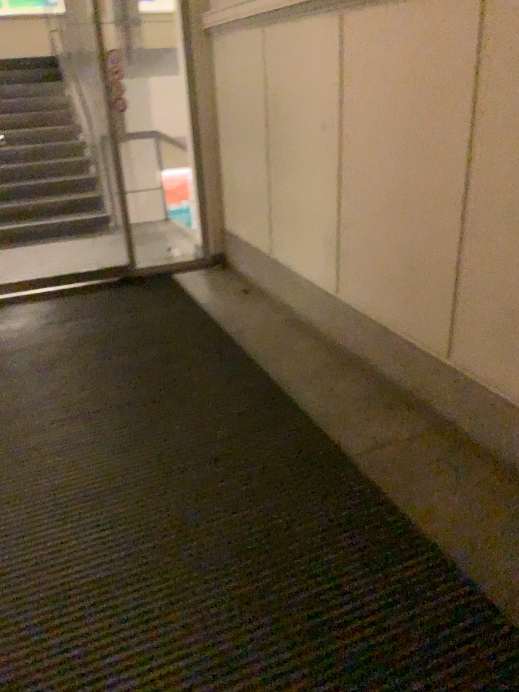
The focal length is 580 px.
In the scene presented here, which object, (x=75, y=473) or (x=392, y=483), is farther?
(x=75, y=473)

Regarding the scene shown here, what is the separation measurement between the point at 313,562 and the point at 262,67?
2857 millimetres

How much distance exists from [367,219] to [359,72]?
64 cm

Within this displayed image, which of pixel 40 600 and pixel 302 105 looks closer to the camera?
pixel 40 600

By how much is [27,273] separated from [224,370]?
7.79 feet

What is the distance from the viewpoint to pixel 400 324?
2.67 meters

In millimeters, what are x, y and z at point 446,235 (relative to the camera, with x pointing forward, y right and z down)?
(2254, 730, -401)

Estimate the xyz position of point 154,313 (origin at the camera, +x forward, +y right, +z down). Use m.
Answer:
(3.94, -0.71, -0.17)

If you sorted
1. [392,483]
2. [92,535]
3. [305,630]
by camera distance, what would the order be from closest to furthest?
1. [305,630]
2. [92,535]
3. [392,483]

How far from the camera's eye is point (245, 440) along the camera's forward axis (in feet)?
8.28

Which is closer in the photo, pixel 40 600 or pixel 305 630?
pixel 305 630

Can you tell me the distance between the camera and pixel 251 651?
5.20ft

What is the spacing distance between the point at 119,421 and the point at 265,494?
876 mm

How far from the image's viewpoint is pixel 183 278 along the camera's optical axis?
180 inches

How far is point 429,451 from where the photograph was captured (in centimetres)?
237

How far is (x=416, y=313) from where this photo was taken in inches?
99.7

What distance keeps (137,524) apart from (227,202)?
10.1ft

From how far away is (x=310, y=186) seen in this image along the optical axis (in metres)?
3.22

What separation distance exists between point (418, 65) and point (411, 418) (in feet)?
4.78

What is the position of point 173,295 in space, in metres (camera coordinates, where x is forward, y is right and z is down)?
(4.27, -0.63, -0.32)

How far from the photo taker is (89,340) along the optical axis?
11.7 feet

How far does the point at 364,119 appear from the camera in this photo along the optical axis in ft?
8.52

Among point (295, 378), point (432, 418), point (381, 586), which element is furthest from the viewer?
point (295, 378)
